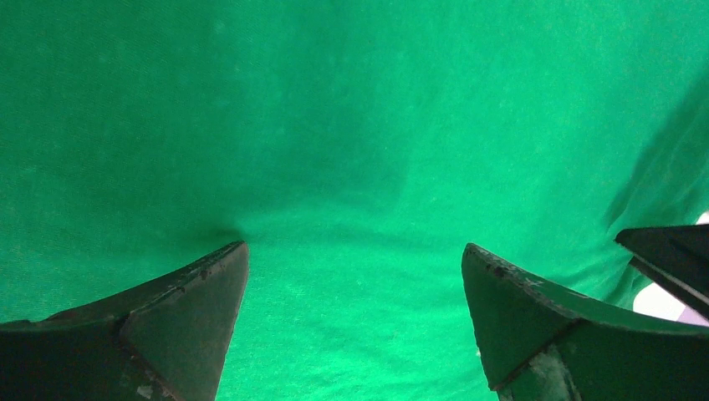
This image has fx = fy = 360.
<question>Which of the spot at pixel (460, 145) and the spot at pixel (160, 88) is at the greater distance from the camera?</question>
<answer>spot at pixel (460, 145)</answer>
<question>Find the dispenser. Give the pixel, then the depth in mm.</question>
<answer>No dispenser visible</answer>
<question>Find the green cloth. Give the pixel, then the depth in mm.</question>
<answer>(351, 167), 160 mm</answer>
